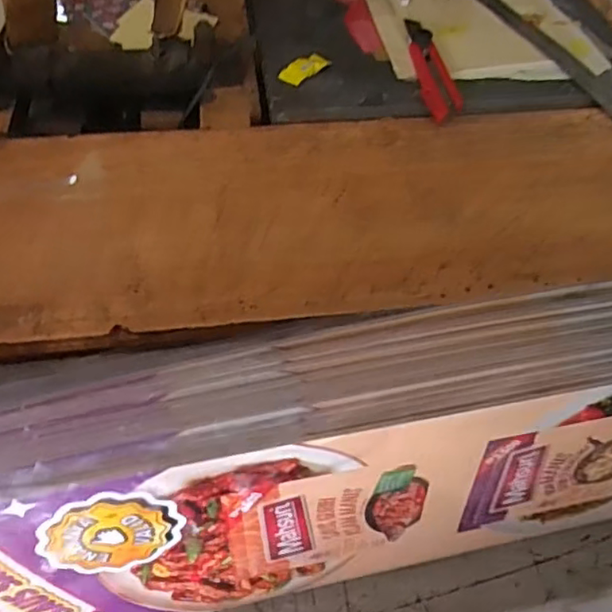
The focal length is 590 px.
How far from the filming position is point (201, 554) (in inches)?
9.85

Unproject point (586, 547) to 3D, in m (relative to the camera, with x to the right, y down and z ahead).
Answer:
(0.153, 0.132, 0.321)

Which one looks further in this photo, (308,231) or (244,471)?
(308,231)

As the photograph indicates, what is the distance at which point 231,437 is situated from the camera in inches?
8.33

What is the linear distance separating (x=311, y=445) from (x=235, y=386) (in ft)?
0.123

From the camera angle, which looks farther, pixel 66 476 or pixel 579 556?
pixel 579 556

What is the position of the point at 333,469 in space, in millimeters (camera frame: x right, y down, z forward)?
(11, 63, 228)

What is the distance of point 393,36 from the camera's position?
617 mm

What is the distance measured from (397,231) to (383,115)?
0.155 metres

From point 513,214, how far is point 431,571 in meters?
0.277

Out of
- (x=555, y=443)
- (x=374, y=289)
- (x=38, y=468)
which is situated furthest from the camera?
(x=374, y=289)

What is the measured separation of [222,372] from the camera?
0.231m

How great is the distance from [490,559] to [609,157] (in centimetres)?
37.0

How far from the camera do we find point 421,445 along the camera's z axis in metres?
0.232

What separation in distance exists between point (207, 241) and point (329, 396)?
0.779 feet

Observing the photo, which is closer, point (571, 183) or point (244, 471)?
point (244, 471)

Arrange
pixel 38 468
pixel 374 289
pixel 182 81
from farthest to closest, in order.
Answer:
pixel 182 81, pixel 374 289, pixel 38 468

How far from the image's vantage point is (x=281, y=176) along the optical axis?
47.6 centimetres

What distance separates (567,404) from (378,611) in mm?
148

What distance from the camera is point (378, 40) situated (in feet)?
2.023

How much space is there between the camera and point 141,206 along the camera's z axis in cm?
45.1

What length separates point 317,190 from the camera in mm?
467

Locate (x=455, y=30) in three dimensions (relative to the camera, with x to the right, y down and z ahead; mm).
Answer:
(156, -287, 612)
